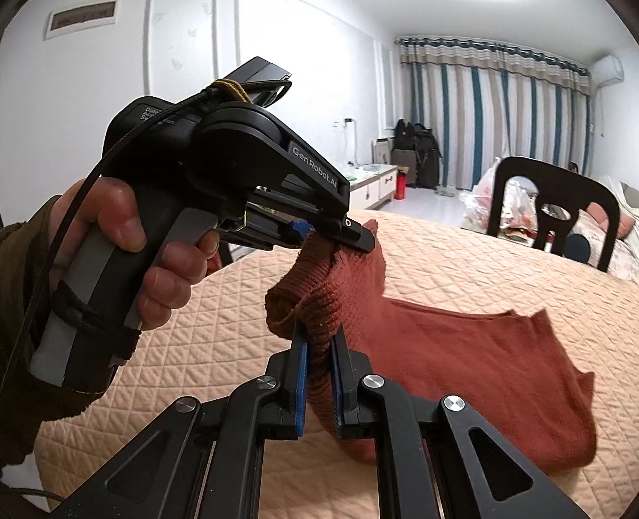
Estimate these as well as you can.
- How far is the surface at <352, 101> from where the picture was taken?
1) 4.71 m
2) 2.39 m
- 2
- The surface at <427, 77> from the surface at <358, 464>, distance?
1) 4.31 m
2) 9.01 m
- 1
- What's the distance from my viewpoint to the surface at <505, 137>?
1) 5.09 m
2) 2.68 m
- 2
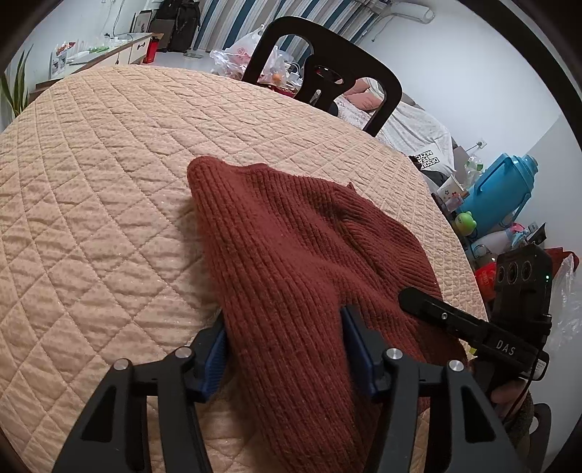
- How far is the surface at <384, 221> from where the picture was taken?
1) 0.27 m
2) 0.17 m
- 2
- The surface at <259, 250> from the surface at <400, 110>, distance?
1) 2.49 m
2) 0.54 m
3) 1.16 m
4) 5.37 m
- 1
- What's the distance from my viewpoint to the surface at <259, 250>?
1) 0.05 m
2) 0.10 m
- 2
